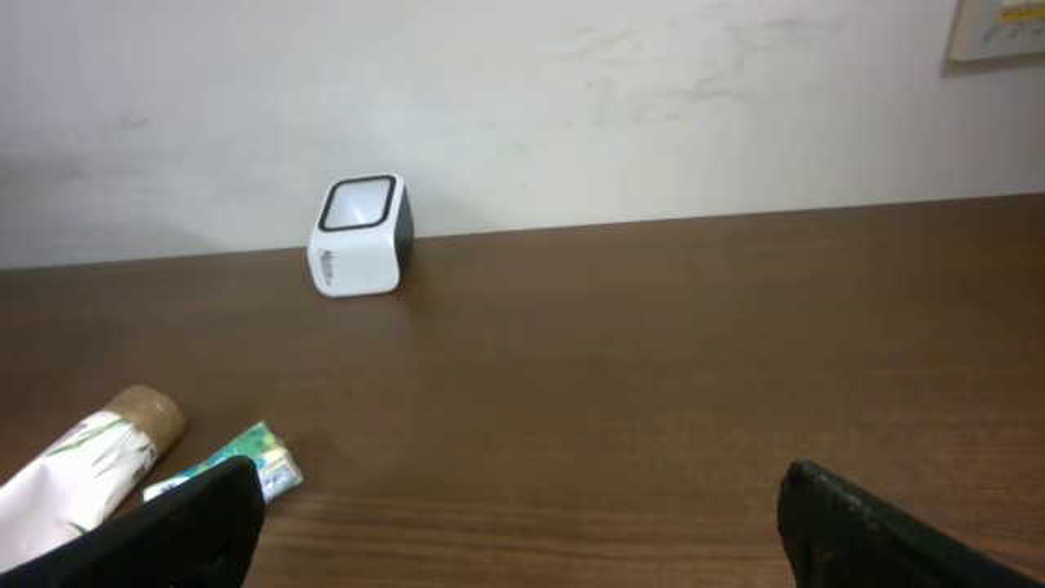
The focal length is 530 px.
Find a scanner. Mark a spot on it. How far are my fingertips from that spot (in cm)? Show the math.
Where the fingertips would meet: at (516, 486), depth ≈ 9.5 cm
Scanner: at (361, 234), depth ≈ 52.2 cm
Forward = object depth - fingertip depth = 52.2 - 9.5 = 42.7 cm
Right of the fingertips ≈ -15.4 cm
Down from the fingertips ≈ -9.2 cm
Straight-line distance = √(forward² + right² + down²) = √(42.7² + (-15.4)² + (-9.2)²) = 46.3 cm
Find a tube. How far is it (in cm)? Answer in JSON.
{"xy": [82, 466], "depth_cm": 30.7}
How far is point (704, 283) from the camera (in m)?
0.481
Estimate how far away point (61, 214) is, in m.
0.699
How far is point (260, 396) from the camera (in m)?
0.414
